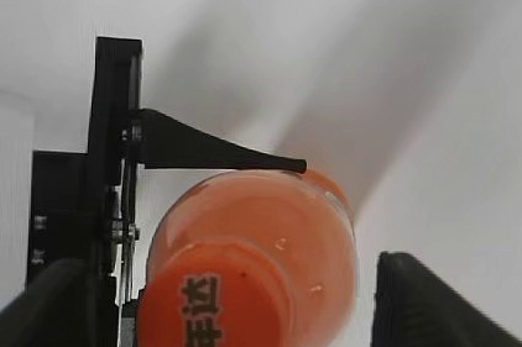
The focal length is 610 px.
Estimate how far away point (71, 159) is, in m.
0.237
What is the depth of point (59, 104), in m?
0.388
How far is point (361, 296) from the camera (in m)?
0.353
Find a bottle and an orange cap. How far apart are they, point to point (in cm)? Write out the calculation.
Bottle: at (249, 294), depth ≈ 11.7 cm
Orange cap: at (213, 310), depth ≈ 11.7 cm
Gap across the image ≈ 0.8 cm
Depth gap = 11.7 - 11.7 = 0.0 cm
Distance = √(gap across the image² + depth gap²) = √(0.8² + 0.0²) = 0.8 cm
